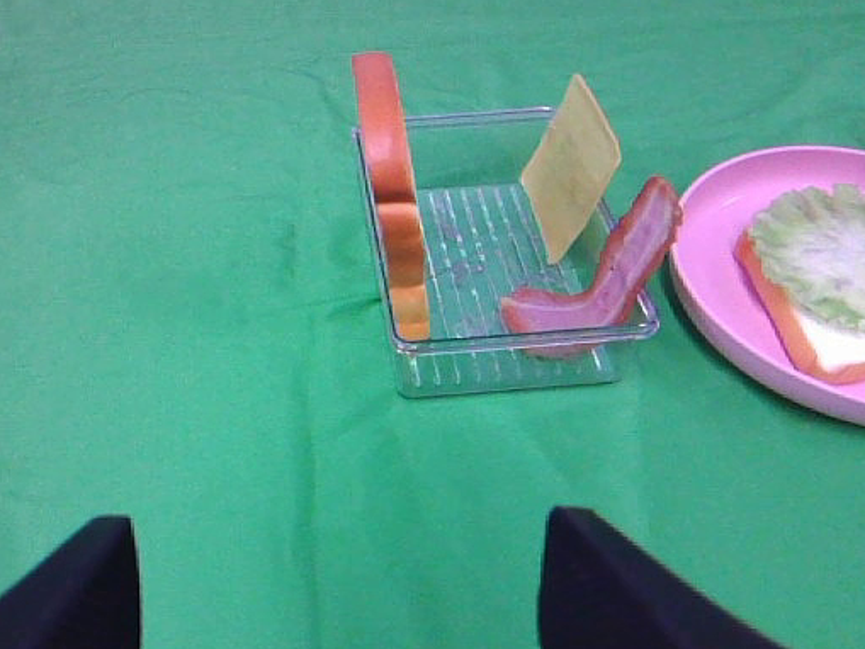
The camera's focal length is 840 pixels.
Measured against the claw, the green cloth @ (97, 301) lies left.
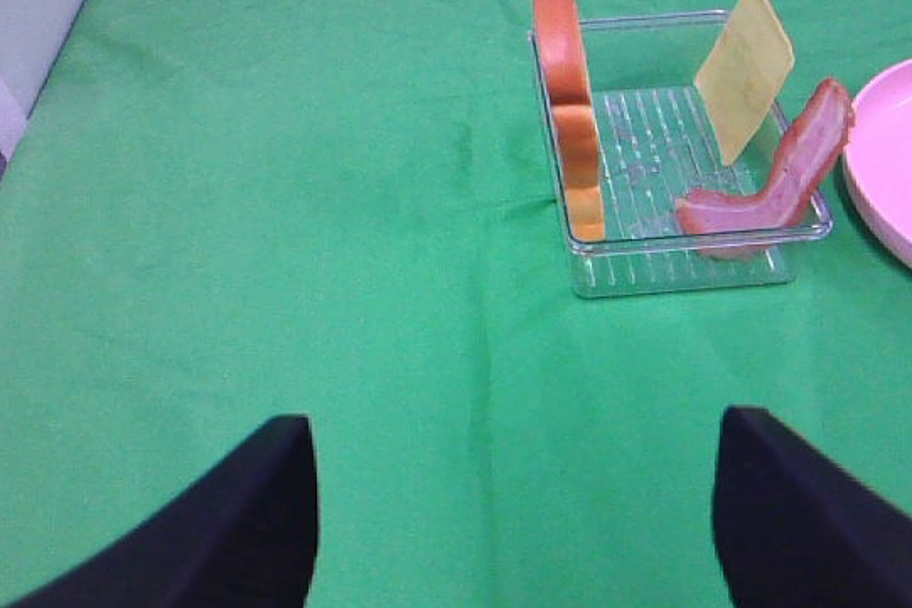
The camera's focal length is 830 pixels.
Measured against the claw, the green cloth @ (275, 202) lies left.
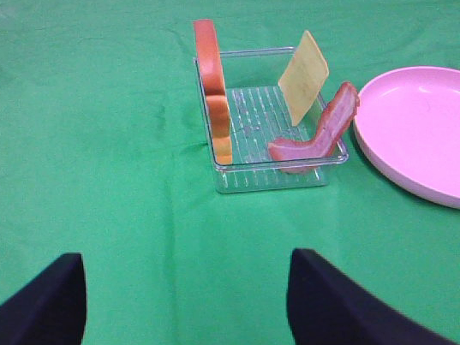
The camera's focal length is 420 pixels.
Measured against the claw, the green cloth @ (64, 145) lies left.
